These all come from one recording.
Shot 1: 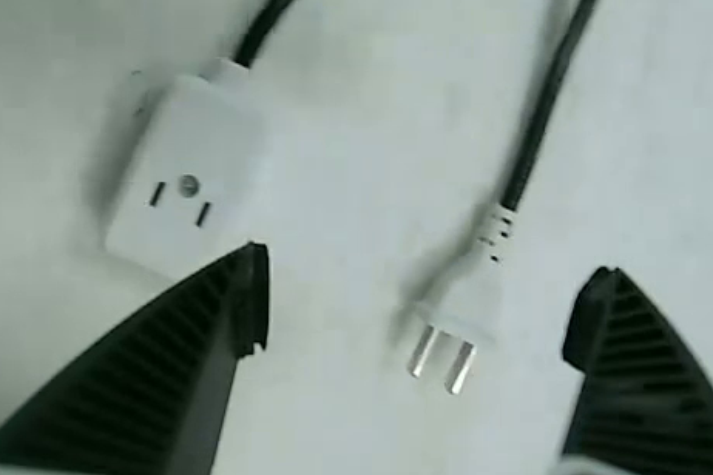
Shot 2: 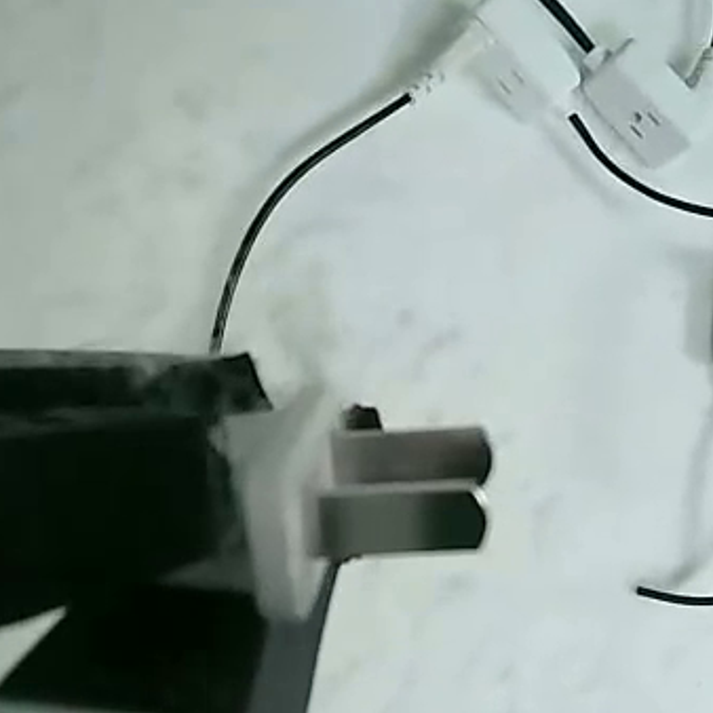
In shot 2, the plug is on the right.
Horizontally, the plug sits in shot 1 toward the left.
